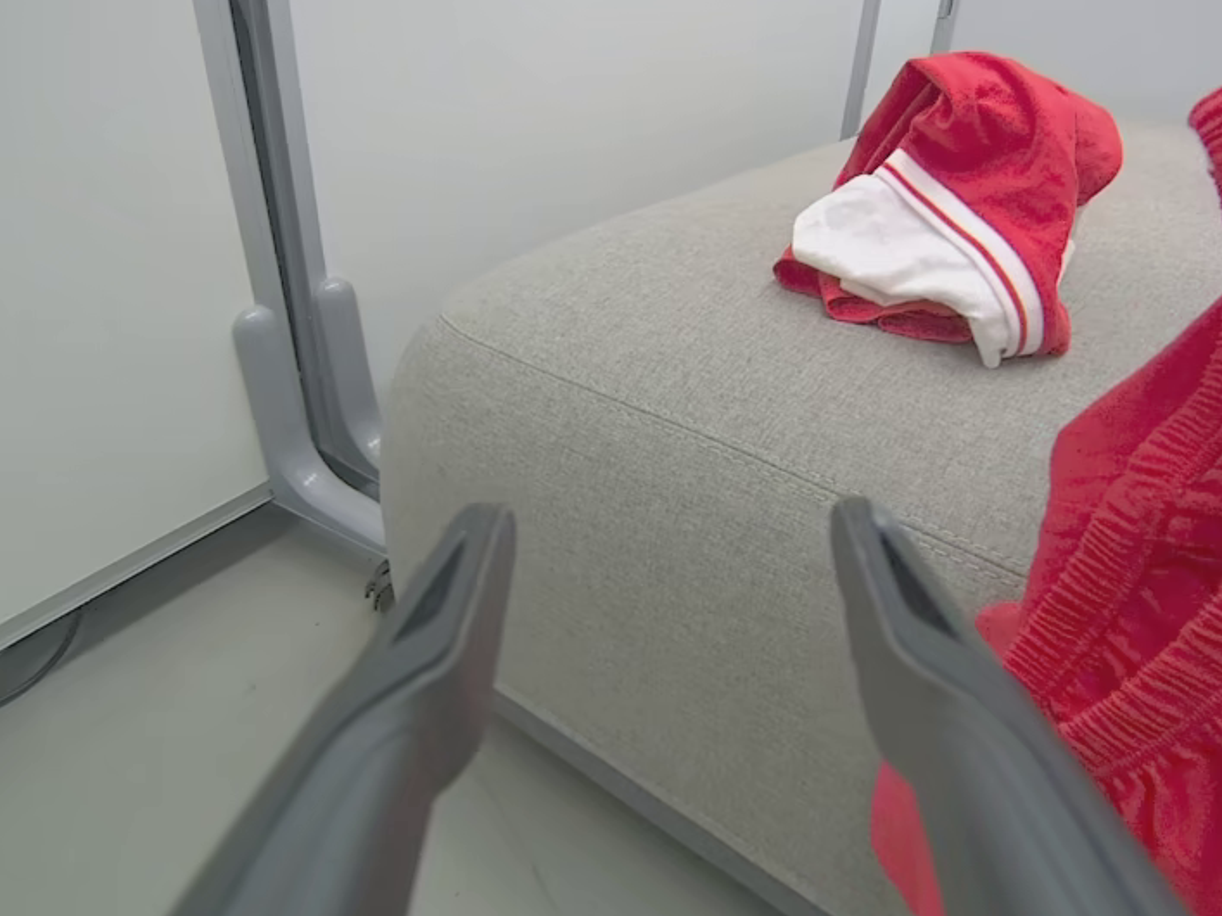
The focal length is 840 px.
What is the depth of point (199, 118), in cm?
59.8
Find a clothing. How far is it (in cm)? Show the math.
Pixel: (932, 249)
Edge pixels: (912, 336), (998, 57)
Size in the image = √((998 - 912)² + (336 - 57)²) = 292 px
Real size ≈ 14.4 cm
Distance = focal length × real size / size in the image = 840 × 14.4 / 292 = 41.4 cm
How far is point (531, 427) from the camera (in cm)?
43.2
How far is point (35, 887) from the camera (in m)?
0.519
